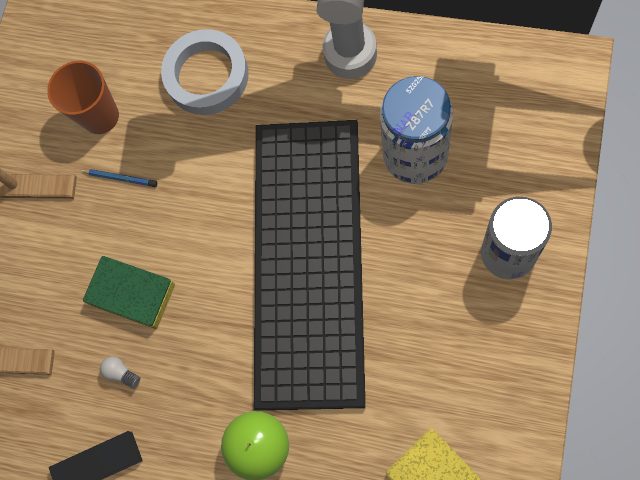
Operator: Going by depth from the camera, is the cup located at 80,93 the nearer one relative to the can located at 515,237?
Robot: no
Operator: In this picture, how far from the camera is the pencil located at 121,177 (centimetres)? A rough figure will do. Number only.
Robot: 111
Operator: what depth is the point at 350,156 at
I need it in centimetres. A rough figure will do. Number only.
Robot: 108
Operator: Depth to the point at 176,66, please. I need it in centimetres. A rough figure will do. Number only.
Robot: 113
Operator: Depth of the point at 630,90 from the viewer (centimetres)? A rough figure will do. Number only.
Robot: 191
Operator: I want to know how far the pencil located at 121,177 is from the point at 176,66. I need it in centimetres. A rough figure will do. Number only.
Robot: 16
